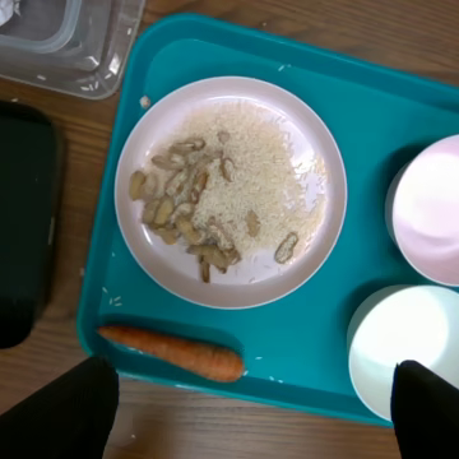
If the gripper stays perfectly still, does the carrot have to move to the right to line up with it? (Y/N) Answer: Y
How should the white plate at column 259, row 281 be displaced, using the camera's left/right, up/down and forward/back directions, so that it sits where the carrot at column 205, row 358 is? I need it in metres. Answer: 0.045 to the left, then 0.064 down, then 0.014 back
